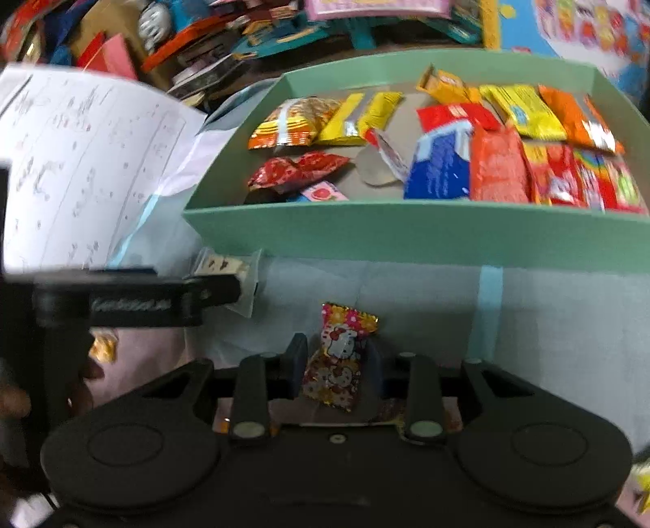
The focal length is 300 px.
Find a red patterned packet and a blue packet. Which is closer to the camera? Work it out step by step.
Red patterned packet: at (332, 373), depth ≈ 14.4 cm
Blue packet: at (438, 175), depth ≈ 19.4 cm
Compare the depths: 14.4 < 19.4
Answer: red patterned packet
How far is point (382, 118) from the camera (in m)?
0.270
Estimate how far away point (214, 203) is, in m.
0.238
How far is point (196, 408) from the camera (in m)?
0.062
